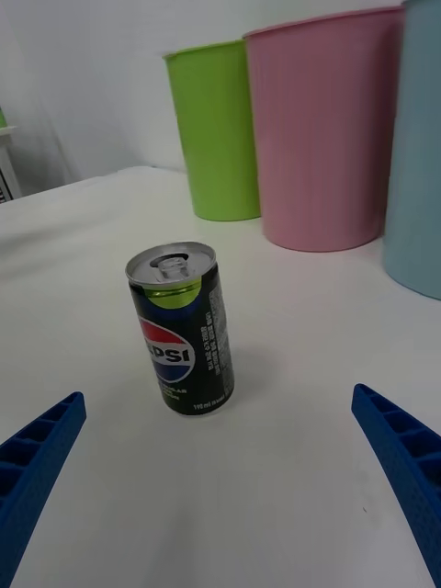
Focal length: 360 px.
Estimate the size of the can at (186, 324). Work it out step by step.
True size ≈ 11.1 cm
Edges: (165, 245), (210, 411)
Size in the image = √((210 - 165)² + (411 - 245)²) = 172 px
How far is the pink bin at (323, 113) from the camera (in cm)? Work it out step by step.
True size ≈ 21.8 cm
Edges: (324, 18), (345, 248)
Size in the image = √((345 - 324)² + (248 - 18)²) = 231 px
Depth = focal length · true size / size in the image = 360 · 21.8 / 231 = 34.0 cm
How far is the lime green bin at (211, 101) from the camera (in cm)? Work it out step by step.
True size ≈ 21.5 cm
Edges: (204, 47), (231, 219)
Size in the image = √((231 - 204)² + (219 - 47)²) = 174 px
Depth = focal length · true size / size in the image = 360 · 21.5 / 174 = 44.5 cm
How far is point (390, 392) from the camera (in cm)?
23.5
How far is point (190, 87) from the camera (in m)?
0.449
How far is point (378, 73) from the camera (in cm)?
32.3
